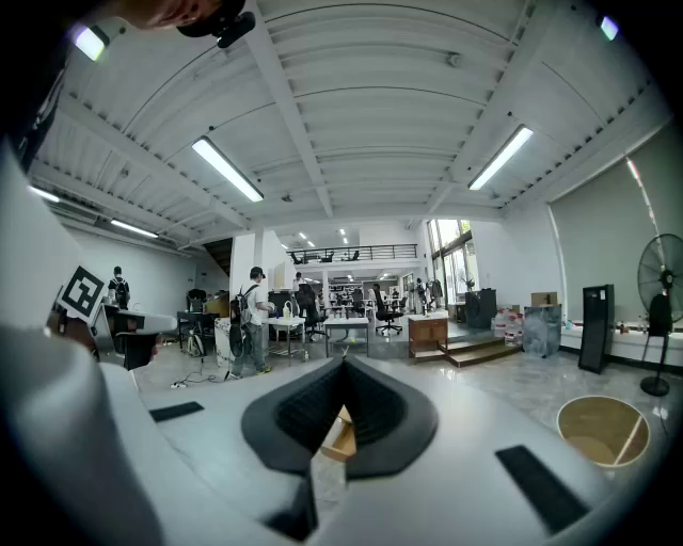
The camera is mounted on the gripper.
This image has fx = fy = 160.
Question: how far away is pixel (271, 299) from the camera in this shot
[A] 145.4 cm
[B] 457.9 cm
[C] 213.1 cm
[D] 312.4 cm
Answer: D

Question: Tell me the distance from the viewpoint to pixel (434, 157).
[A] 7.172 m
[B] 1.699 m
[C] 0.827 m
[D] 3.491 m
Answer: B

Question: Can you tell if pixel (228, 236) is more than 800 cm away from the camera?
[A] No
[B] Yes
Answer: A

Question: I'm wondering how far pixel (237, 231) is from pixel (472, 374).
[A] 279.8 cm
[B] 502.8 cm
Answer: B

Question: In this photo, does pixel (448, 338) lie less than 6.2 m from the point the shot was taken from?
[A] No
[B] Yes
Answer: B

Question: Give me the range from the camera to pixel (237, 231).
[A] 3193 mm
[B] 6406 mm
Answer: A

